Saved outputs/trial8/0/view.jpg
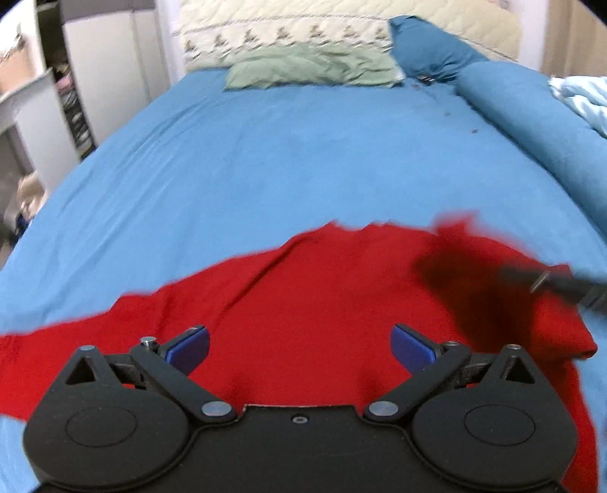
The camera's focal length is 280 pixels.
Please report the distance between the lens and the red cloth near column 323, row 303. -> about 0.260 m
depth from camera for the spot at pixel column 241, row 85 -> about 0.814 m
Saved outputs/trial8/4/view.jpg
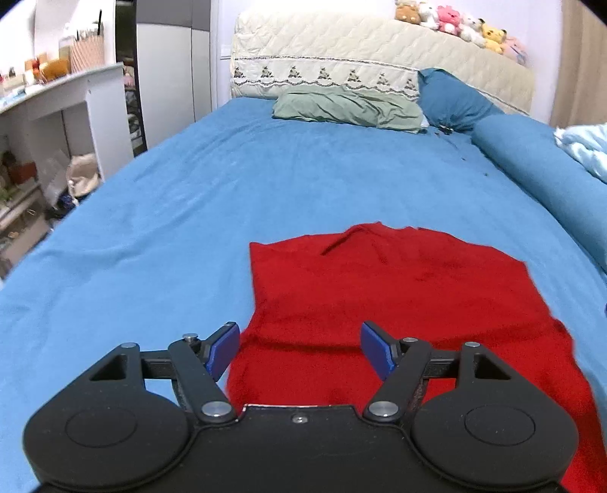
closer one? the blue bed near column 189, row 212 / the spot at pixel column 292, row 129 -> the blue bed near column 189, row 212
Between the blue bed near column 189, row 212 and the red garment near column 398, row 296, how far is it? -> about 0.347 m
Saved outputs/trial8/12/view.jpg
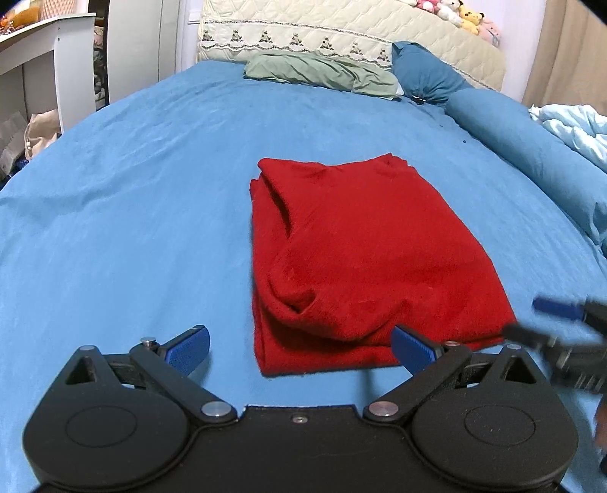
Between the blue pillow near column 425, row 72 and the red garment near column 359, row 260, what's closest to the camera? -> the red garment
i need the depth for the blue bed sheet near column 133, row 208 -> about 0.240 m
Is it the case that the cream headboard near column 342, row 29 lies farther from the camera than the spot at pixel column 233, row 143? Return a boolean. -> true
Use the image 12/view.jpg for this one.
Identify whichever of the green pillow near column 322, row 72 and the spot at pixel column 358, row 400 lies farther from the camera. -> the green pillow near column 322, row 72
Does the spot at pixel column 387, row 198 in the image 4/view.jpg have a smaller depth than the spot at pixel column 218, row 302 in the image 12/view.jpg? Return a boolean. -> false
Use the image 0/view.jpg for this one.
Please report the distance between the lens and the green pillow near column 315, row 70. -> about 0.795 m
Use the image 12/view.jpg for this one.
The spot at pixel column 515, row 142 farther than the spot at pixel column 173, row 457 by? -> about 0.561 m
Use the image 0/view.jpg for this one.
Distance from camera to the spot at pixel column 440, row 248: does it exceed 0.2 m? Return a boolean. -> true
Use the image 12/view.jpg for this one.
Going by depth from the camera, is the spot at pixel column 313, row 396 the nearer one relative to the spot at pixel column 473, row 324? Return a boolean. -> true
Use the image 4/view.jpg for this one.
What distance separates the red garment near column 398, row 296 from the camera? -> about 0.311 m
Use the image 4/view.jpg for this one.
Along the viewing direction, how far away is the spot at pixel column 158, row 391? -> about 0.204 m
